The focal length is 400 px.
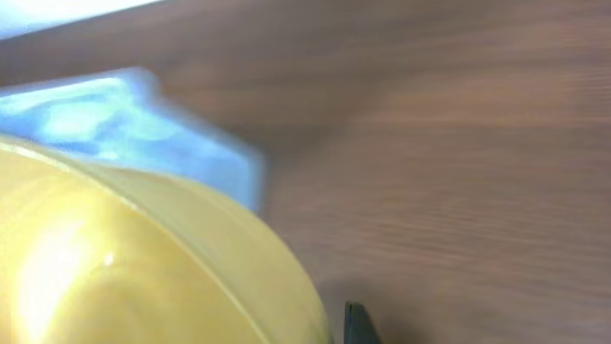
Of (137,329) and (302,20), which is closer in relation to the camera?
(137,329)

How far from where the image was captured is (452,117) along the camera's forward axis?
274mm

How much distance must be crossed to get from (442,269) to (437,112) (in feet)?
0.356

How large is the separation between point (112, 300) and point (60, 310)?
0.055ft

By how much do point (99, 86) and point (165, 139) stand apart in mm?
168

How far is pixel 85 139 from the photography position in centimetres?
52.0

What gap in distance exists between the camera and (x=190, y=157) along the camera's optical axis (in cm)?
40.6

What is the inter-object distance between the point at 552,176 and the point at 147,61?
0.439 metres

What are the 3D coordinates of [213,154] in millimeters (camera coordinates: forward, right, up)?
(389, -88, 16)

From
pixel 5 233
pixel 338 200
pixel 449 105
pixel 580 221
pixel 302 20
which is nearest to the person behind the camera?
pixel 5 233

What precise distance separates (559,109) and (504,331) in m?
0.140

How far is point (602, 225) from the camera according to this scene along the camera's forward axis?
8.51 inches

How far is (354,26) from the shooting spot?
0.333 metres

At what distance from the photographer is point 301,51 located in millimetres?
359

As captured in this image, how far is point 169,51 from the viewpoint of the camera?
462 mm

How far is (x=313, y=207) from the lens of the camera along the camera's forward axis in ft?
1.051

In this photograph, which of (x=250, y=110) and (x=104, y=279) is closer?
(x=104, y=279)

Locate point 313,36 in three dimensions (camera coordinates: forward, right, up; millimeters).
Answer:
(354, 8, 119)

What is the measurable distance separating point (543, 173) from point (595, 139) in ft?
0.109

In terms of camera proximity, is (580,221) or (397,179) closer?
(580,221)

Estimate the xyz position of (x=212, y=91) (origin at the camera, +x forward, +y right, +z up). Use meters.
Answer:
(0.410, -0.093, 0.081)

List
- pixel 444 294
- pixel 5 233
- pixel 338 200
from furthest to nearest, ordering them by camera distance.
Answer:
pixel 338 200 > pixel 444 294 > pixel 5 233

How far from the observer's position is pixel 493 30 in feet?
0.888
